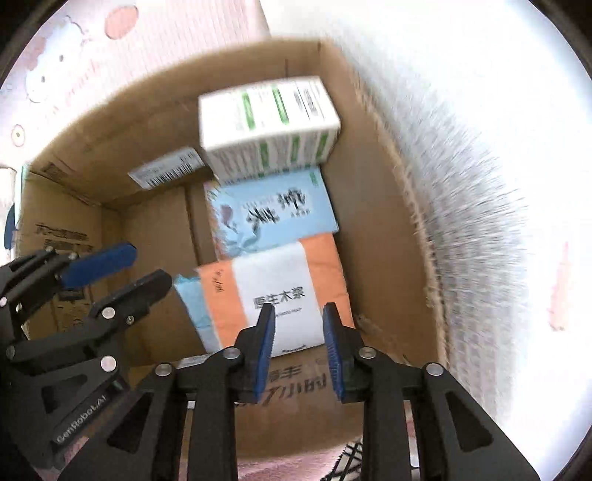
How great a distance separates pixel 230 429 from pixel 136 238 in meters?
0.313

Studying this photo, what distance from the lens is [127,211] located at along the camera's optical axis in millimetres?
269

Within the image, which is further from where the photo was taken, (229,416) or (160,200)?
(160,200)

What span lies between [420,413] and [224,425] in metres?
0.068

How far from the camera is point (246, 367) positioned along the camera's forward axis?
74 mm

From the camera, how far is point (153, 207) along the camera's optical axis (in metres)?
0.275

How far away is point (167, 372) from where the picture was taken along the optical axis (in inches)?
2.45

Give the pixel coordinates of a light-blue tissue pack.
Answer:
[273, 214]

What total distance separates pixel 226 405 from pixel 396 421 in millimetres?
51

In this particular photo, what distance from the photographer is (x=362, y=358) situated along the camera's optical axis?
8.0 centimetres

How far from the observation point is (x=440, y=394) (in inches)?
2.22

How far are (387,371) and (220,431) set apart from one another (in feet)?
0.202

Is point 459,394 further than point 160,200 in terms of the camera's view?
No

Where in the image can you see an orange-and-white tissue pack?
(275, 296)

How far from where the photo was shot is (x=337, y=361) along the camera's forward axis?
8.1 centimetres

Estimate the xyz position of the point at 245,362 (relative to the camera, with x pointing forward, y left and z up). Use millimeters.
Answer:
(76, 19, -42)

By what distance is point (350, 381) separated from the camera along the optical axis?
0.071 metres

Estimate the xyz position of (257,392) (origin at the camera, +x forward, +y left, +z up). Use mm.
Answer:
(66, 13, -49)
